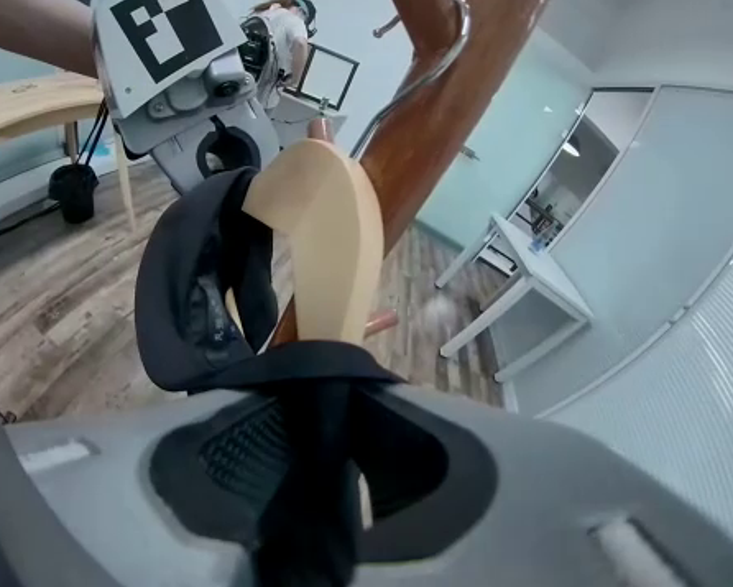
What is the depth value of the spot at (523, 359)? Report lengths in m. Leave out the unit.

1.60

What is the depth value of the spot at (406, 66)? Report lengths in m. Leave out the unit.

1.84

What is the depth value of the spot at (477, 168)? Report lengths in m. Leave out the unit.

2.36

What is the depth value of the spot at (419, 295)? Report lengths in m. Leave out the unit.

2.00

What is the depth value of the spot at (487, 186)? Report lengths in m. Leave out the unit.

2.46

What is the depth value of the spot at (393, 171)? Report lengths in m. Leave out the unit.

0.09

Let me check the distance from the spot at (406, 66) to the spot at (477, 168). Report lengths in m. Leave out the unit.

1.25

